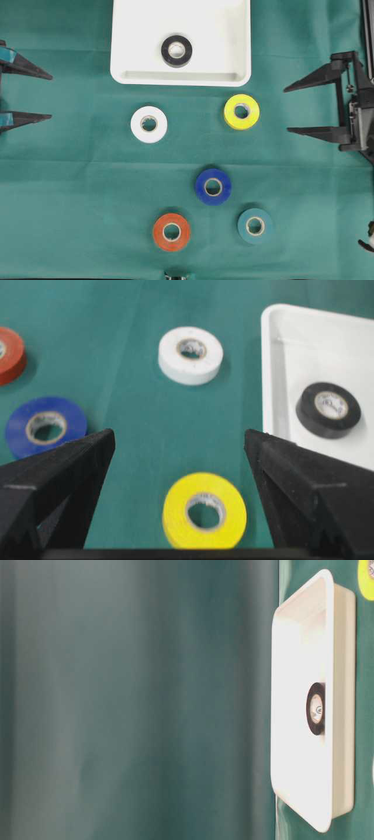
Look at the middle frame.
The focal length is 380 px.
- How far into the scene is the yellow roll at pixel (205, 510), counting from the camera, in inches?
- Approx. 13.5 inches.
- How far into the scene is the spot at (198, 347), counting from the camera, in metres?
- Approx. 0.450 metres.
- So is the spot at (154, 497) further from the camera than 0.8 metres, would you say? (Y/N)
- N.
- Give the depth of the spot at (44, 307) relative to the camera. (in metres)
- Approx. 0.470 metres.
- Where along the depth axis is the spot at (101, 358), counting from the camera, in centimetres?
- Approx. 43.4 centimetres.
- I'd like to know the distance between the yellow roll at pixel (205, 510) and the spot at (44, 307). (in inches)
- Approx. 12.7 inches.
